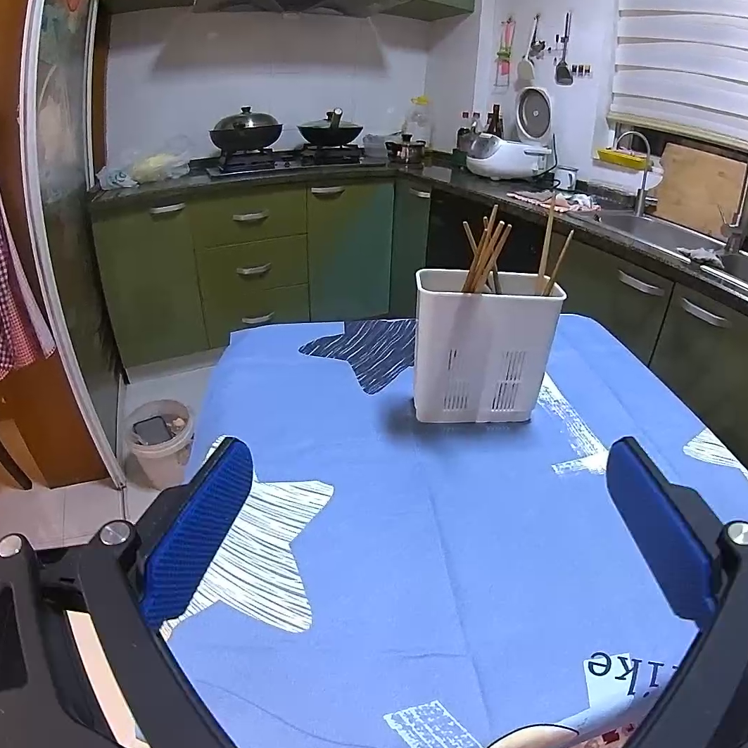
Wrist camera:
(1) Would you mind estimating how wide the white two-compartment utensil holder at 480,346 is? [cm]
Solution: 13.7 cm
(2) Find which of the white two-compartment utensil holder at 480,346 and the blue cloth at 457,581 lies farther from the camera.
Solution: the white two-compartment utensil holder
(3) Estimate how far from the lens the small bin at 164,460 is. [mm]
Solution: 1056 mm
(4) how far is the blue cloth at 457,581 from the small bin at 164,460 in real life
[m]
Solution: 1.120 m
